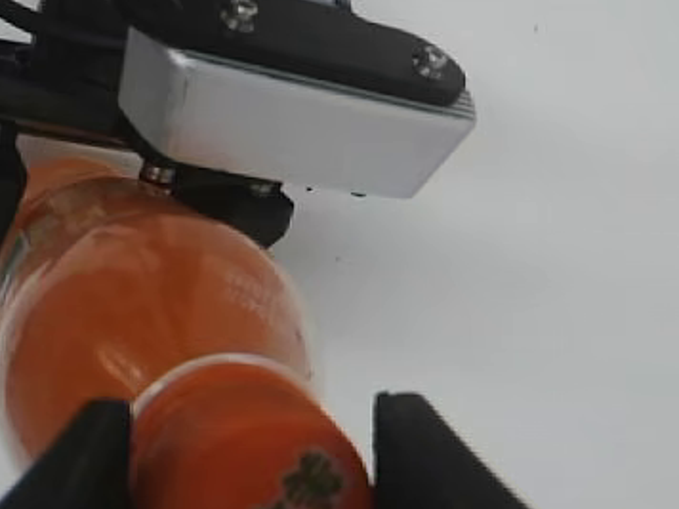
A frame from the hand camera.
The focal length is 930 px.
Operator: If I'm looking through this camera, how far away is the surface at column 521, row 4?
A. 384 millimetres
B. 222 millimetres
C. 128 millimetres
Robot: A
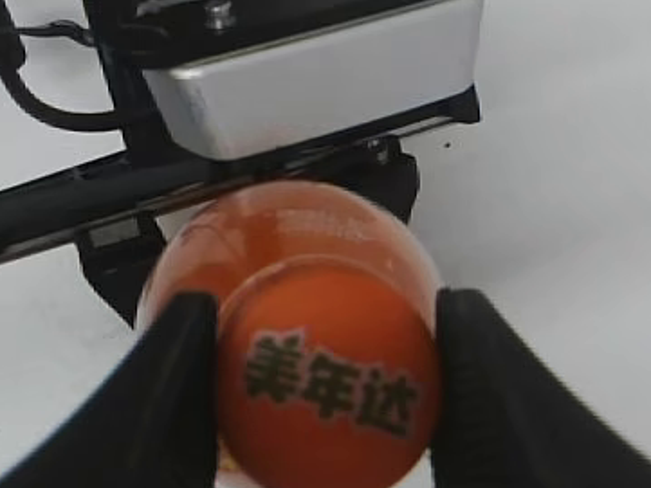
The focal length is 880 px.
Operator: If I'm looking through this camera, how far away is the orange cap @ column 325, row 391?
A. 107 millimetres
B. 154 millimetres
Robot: A
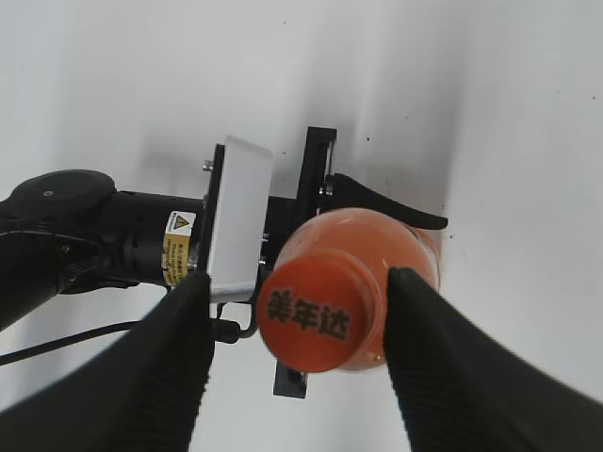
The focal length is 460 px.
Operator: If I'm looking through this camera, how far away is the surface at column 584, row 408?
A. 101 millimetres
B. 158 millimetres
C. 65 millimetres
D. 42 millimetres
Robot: C
